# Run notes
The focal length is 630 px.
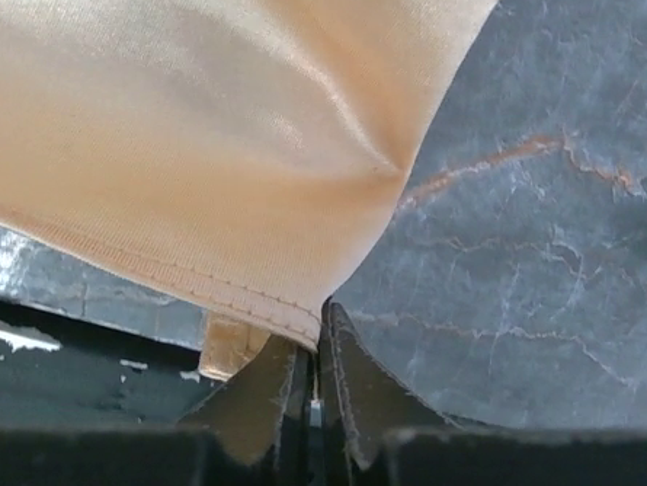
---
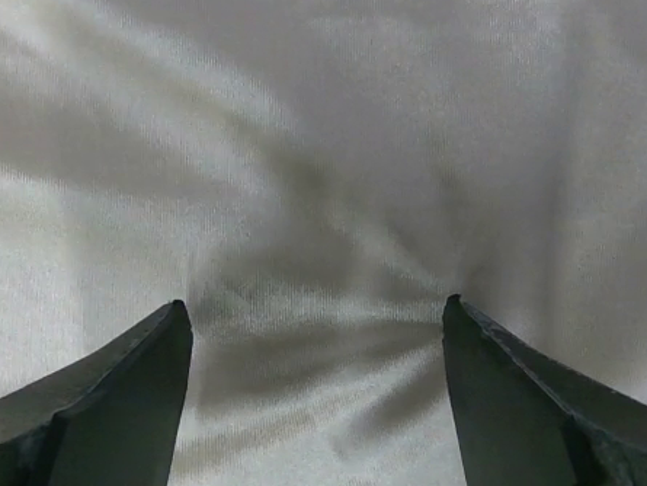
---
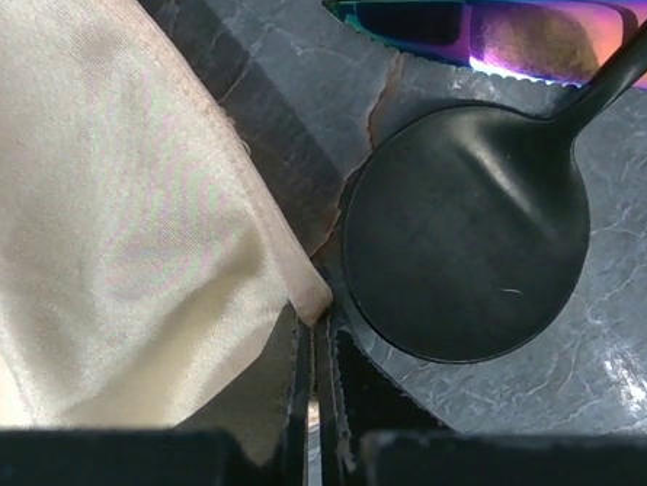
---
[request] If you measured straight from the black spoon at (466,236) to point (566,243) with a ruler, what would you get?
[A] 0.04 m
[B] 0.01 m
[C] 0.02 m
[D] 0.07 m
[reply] [C]
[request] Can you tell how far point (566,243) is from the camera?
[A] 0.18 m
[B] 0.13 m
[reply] [B]
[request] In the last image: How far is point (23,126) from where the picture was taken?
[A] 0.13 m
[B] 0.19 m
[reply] [A]
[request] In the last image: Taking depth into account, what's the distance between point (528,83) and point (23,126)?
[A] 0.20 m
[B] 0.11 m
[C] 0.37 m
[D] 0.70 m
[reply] [B]
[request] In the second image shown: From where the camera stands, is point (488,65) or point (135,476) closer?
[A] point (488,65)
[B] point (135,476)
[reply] [B]
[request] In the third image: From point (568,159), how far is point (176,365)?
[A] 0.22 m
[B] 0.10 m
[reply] [B]
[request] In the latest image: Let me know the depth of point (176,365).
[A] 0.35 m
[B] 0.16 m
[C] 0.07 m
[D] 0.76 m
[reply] [B]
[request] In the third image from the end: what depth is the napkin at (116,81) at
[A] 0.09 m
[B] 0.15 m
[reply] [B]
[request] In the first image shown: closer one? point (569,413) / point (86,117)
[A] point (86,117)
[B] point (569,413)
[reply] [A]
